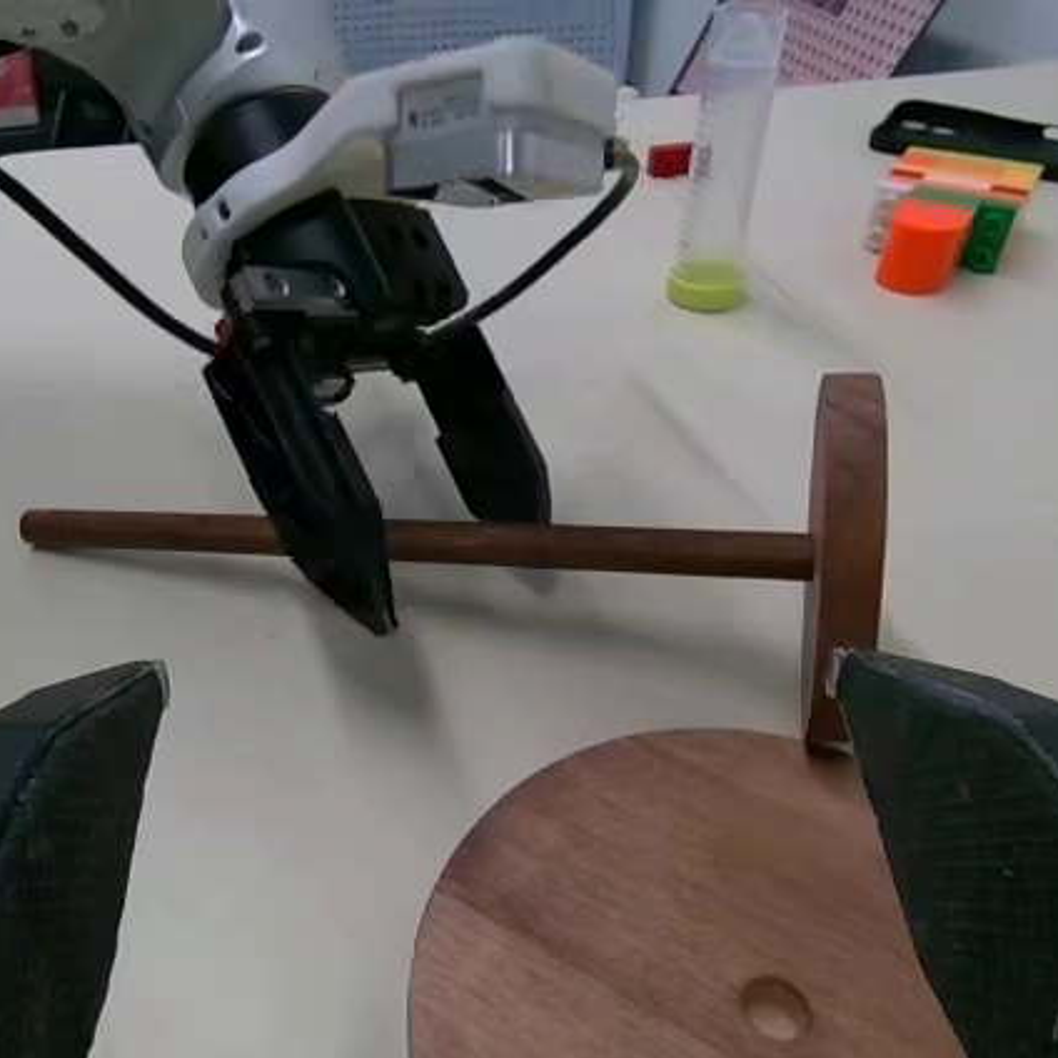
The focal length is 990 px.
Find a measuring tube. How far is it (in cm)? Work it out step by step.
Pixel: (744, 43)
Edge pixels: (695, 149), (759, 159)
Size in the image = sqrt((759 - 695)^2 + (159 - 149)^2) = 65 px
True size: about 2.8 cm
Distance from the camera = focal length * true size / size in the image = 990 * 2.8 / 65 = 42.6 cm
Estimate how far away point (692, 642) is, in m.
0.28
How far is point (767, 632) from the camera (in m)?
0.28
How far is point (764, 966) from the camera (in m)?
0.20
